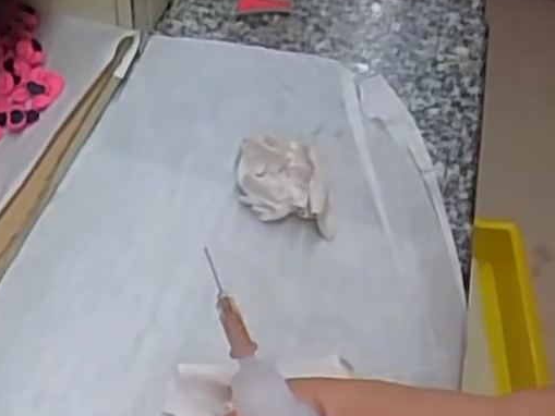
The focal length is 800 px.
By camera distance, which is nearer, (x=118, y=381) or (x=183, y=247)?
(x=118, y=381)

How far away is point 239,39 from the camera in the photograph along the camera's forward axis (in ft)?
1.767

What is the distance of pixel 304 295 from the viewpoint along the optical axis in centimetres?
39.7

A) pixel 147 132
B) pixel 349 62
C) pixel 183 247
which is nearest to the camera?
pixel 183 247

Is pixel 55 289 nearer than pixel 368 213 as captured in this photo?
Yes

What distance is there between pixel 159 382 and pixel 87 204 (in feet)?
0.385

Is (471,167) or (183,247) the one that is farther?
(471,167)

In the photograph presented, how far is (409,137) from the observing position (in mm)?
493

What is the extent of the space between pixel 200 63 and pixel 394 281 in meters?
0.196

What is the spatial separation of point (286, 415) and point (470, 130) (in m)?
0.335

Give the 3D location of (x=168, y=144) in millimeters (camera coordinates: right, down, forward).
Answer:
(-62, -36, 459)

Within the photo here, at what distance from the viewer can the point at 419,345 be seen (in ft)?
1.263

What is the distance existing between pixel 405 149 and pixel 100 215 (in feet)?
0.607

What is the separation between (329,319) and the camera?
389 millimetres

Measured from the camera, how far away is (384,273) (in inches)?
16.18

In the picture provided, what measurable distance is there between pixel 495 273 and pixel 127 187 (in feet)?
3.751

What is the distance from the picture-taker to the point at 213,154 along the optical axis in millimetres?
459

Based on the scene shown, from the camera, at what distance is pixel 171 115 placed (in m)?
0.477

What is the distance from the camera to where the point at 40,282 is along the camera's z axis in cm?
38.1

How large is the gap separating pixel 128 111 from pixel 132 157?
0.125ft

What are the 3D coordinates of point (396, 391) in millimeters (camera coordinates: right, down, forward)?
(38, 58, 250)

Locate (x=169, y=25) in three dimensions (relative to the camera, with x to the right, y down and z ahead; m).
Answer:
(-0.072, -0.120, 0.540)

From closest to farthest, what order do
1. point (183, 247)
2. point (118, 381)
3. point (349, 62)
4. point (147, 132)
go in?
point (118, 381), point (183, 247), point (147, 132), point (349, 62)
